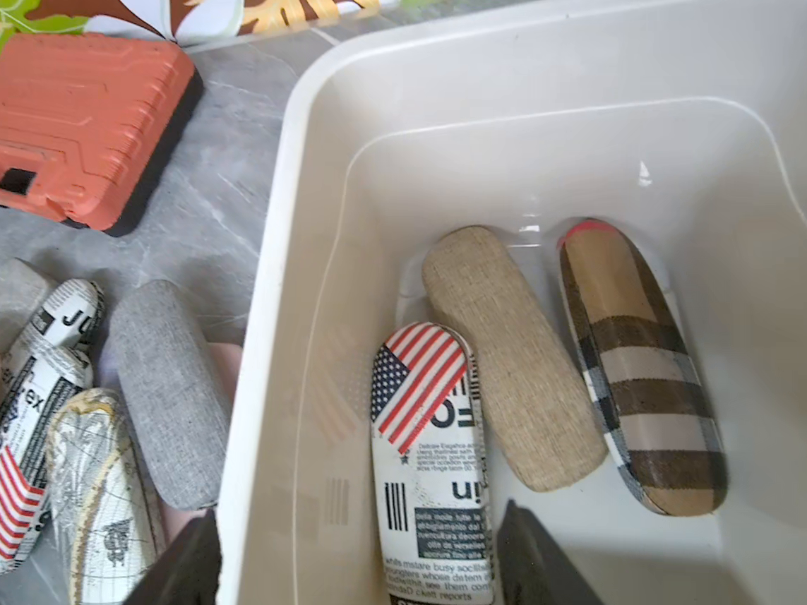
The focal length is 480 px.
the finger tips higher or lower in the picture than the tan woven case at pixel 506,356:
lower
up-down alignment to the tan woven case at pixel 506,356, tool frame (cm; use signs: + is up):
-8
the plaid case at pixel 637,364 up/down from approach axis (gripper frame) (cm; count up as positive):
-6
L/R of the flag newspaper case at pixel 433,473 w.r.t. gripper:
right
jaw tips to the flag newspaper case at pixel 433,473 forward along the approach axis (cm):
13
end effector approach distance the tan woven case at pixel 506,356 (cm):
17
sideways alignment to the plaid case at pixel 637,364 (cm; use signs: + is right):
15
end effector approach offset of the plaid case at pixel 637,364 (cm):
14
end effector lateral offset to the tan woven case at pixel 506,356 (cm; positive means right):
10
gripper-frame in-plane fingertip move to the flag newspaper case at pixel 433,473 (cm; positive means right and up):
(5, -12)
